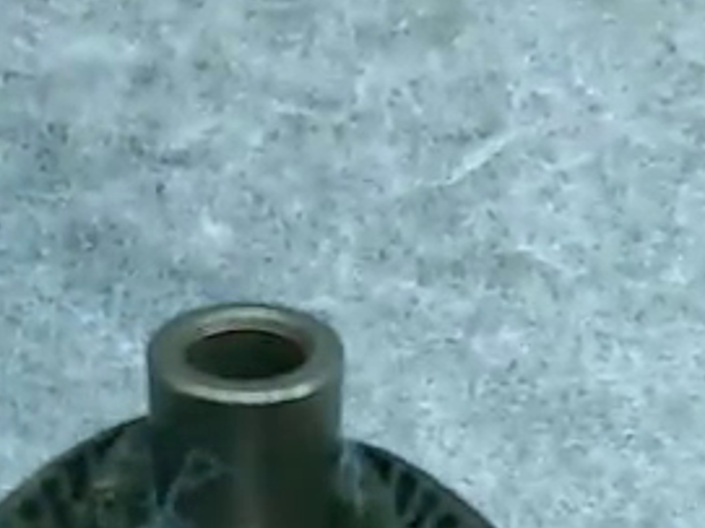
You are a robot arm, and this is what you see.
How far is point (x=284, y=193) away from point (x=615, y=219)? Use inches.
Straight line: 2.0 inches.

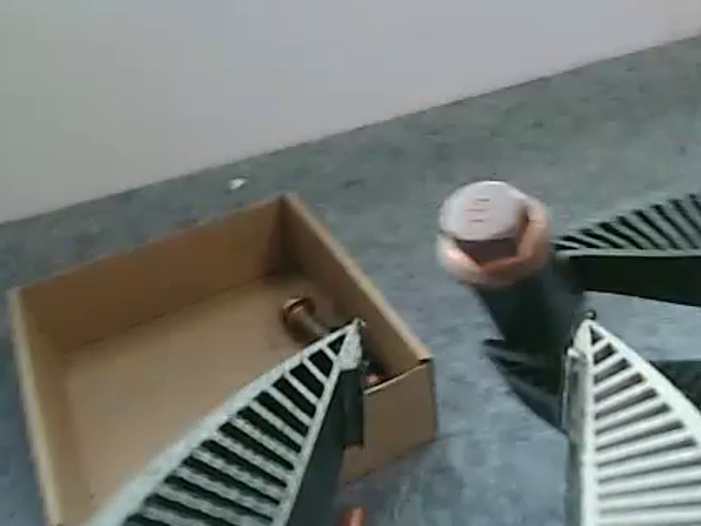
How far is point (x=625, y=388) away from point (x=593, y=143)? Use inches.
Straight line: 16.9 inches.

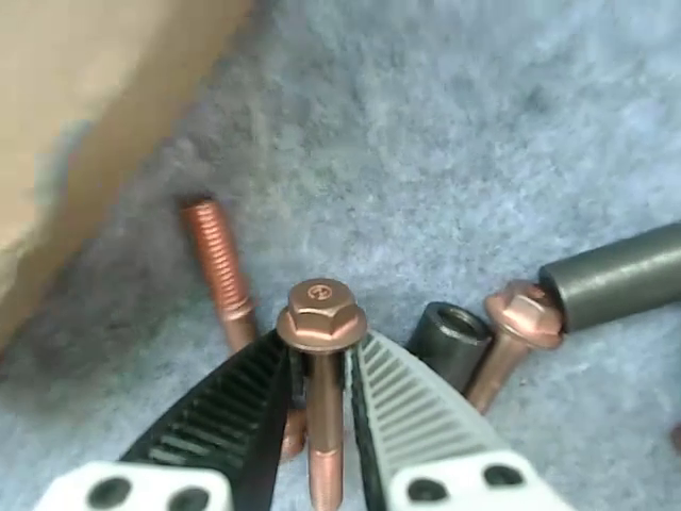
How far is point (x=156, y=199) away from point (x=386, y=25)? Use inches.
Straight line: 2.6 inches.

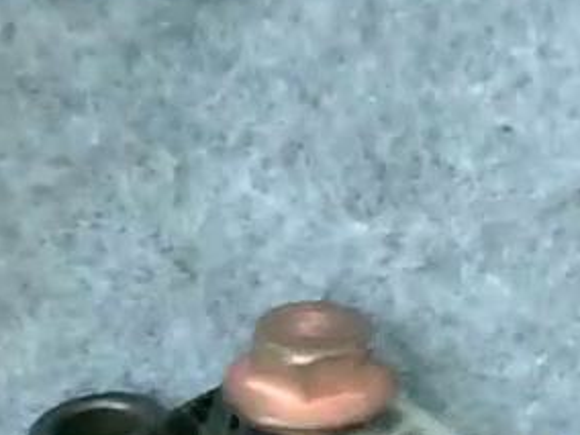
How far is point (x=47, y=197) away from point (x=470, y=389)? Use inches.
Straight line: 2.3 inches.

